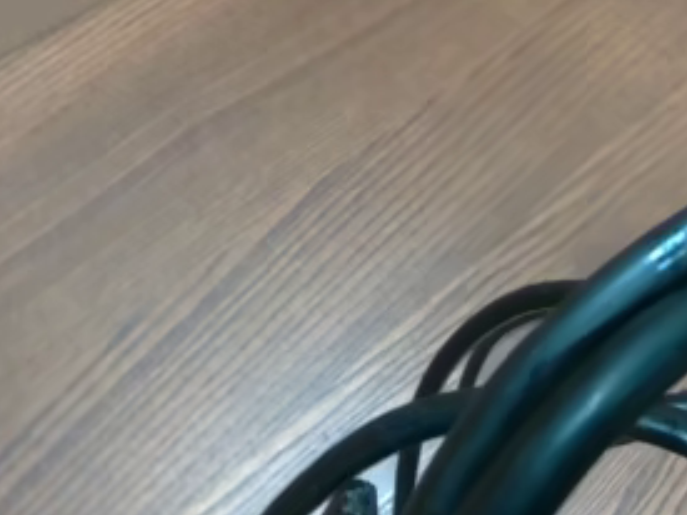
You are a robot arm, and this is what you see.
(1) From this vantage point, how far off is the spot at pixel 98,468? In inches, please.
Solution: 18.9in
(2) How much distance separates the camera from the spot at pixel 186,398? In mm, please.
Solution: 497mm
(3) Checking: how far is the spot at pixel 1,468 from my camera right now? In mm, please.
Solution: 483mm
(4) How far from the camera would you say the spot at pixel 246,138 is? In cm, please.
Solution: 59.5cm
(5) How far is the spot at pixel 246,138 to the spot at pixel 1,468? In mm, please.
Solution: 264mm
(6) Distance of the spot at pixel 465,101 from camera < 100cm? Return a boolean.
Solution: True
